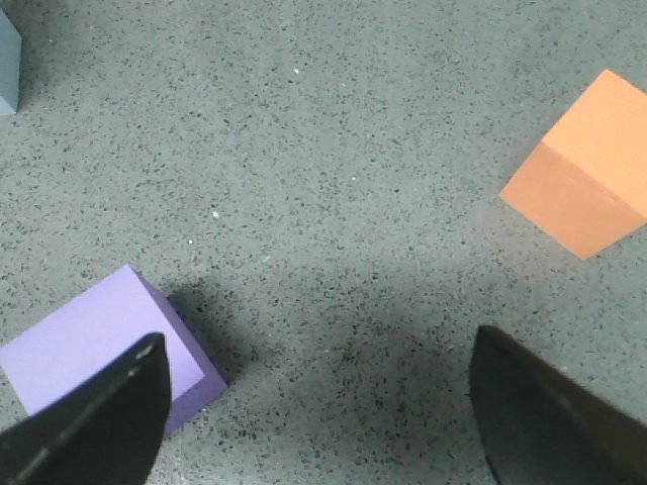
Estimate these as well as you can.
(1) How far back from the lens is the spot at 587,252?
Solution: 0.275 m
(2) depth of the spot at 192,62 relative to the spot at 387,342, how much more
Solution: 0.062 m
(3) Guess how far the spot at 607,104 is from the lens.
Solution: 0.245 m
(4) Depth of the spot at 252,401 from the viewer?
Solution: 0.252 m
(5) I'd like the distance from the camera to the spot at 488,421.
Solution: 0.102 m
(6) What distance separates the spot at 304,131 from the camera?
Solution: 0.309 m
